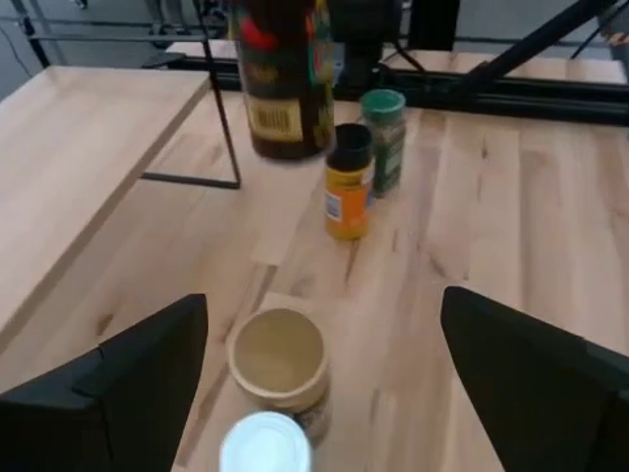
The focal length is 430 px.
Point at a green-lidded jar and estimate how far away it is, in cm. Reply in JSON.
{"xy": [381, 102], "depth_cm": 42.0}
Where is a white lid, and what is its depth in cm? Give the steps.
Location: (265, 446)
Edges: (224, 441), (307, 441)
Size in pixels = 307 - 224 = 83 px
Real size ≈ 4.2 cm
Depth = focal length × real size / size in pixels = 430 × 4.2 / 83 = 21.8 cm
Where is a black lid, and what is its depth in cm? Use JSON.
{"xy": [350, 157], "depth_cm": 37.0}
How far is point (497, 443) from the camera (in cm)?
8.5
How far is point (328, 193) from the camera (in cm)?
41.0
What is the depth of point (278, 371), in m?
0.24
